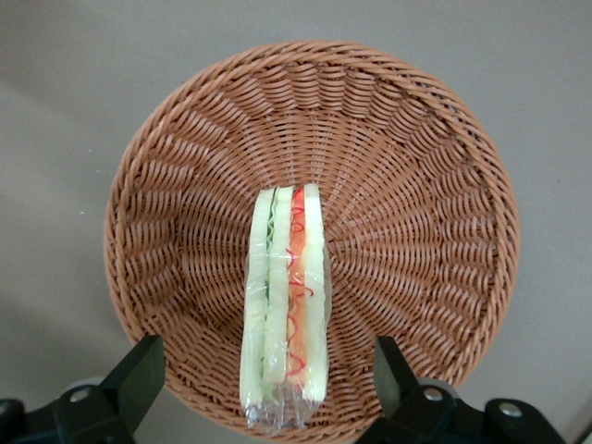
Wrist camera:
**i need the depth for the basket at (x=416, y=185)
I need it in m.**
Approximately 0.286 meters.

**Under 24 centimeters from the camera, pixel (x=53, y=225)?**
No.

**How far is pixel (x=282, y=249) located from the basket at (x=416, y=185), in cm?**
roughly 12.5 centimeters

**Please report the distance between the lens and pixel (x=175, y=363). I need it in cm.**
It's roughly 27.7 centimeters from the lens.

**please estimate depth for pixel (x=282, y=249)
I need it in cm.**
That's 23.6 centimeters.

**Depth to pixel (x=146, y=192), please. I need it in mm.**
It's roughly 264 millimeters from the lens.

